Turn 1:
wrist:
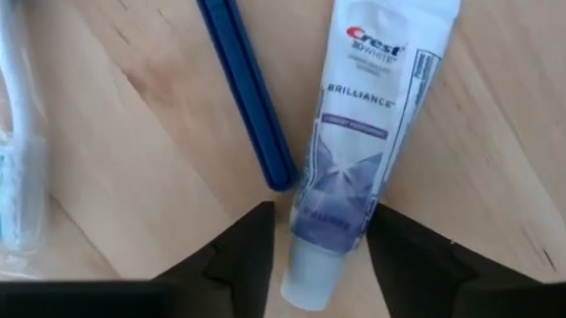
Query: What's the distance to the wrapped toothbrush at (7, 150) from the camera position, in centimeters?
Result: around 9.9cm
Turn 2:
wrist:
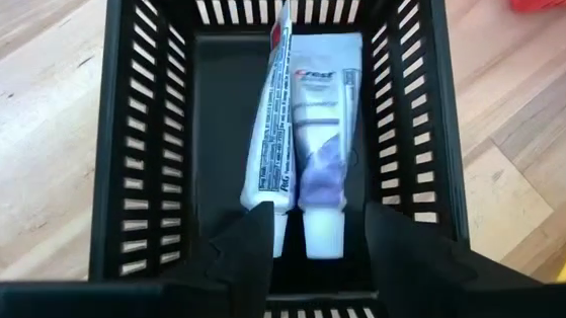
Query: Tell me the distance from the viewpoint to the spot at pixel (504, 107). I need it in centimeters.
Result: around 15.7cm
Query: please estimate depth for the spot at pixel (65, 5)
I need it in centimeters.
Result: around 16.4cm
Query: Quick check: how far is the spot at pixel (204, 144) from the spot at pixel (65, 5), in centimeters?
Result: around 10.1cm
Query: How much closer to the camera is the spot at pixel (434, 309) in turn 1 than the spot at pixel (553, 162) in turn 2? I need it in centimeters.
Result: 8.9cm
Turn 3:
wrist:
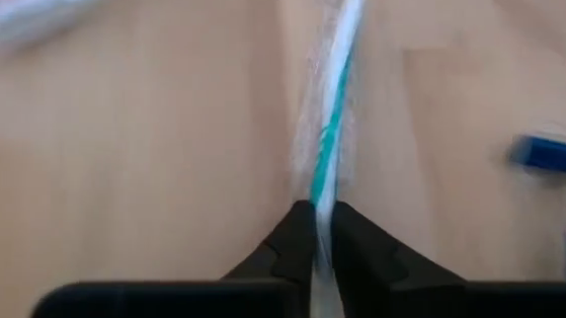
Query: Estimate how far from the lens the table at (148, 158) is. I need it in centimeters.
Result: around 11.5cm
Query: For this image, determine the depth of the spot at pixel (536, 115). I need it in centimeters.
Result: around 12.1cm
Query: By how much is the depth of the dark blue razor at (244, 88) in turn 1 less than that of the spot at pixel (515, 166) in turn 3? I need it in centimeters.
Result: 2.1cm
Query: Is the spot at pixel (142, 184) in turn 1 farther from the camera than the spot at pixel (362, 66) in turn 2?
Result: nope
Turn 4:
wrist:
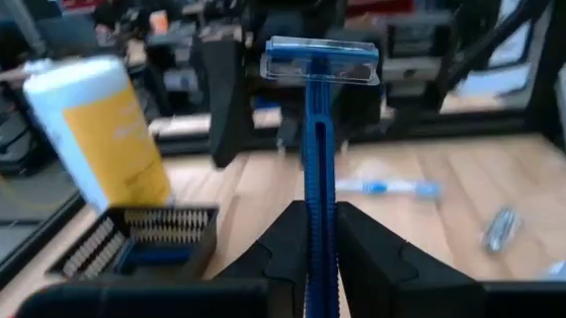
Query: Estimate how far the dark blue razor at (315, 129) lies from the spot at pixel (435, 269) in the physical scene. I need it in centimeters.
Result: around 5.4cm
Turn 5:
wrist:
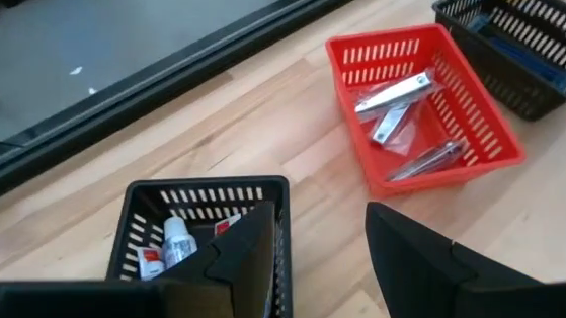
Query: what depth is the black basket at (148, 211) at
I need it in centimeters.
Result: around 23.7cm
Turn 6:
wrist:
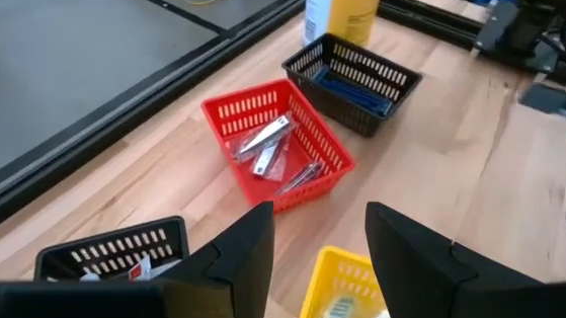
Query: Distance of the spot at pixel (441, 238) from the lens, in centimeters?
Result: around 7.5cm
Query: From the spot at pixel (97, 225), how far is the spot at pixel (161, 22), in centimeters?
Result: around 213.4cm
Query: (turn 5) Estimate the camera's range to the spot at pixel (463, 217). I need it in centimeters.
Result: around 26.0cm
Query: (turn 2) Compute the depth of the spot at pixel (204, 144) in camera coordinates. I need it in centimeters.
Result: around 15.0cm
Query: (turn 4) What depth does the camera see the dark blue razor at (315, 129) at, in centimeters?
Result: around 10.2cm
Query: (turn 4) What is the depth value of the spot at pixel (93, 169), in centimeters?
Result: around 40.1cm
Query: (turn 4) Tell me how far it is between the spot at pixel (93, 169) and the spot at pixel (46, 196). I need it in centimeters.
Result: around 231.0cm
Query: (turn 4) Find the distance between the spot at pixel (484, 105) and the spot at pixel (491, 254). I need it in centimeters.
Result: around 35.0cm
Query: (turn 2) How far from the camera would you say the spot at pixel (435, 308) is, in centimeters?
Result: around 6.4cm
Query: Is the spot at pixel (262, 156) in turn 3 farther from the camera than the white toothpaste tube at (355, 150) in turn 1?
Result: yep
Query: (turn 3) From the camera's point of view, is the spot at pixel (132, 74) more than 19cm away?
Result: nope
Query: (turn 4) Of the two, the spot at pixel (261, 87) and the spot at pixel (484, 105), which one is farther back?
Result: the spot at pixel (484, 105)
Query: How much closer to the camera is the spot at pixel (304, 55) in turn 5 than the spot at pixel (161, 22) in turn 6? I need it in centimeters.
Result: 178.2cm
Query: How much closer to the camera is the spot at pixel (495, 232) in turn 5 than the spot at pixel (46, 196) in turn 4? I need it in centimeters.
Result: 199.1cm
